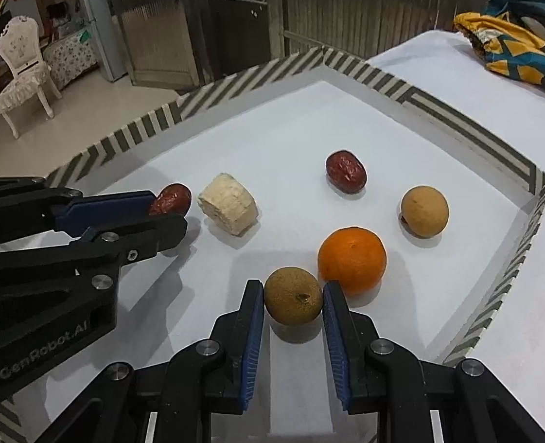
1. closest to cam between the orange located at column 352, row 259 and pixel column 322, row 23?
The orange located at column 352, row 259
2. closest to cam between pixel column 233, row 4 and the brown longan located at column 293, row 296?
The brown longan located at column 293, row 296
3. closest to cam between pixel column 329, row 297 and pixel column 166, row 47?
Pixel column 329, row 297
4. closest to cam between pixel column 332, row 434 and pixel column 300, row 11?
Pixel column 332, row 434
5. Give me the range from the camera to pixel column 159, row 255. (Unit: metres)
Around 0.160 m
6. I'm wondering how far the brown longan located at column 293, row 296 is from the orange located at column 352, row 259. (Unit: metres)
Around 0.030 m
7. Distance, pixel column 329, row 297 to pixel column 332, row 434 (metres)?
Around 0.062 m
